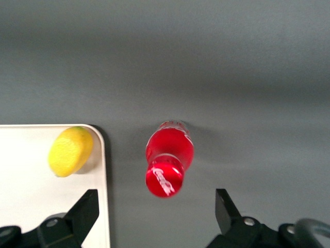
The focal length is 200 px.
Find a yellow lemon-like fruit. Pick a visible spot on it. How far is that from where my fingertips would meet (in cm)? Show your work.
Where the fingertips would meet: at (154, 192), depth ≈ 15.5 cm
Yellow lemon-like fruit: at (71, 151), depth ≈ 26.7 cm
Ahead = object depth − fingertip depth = 26.7 − 15.5 = 11.2 cm
Right of the fingertips ≈ -12.0 cm
Down from the fingertips ≈ -1.7 cm
Total distance = √(ahead² + right² + down²) = √(11.2² + (-12.0)² + (-1.7)²) = 16.5 cm
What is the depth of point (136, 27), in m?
0.301
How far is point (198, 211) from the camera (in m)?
0.326
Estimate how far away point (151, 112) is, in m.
0.312
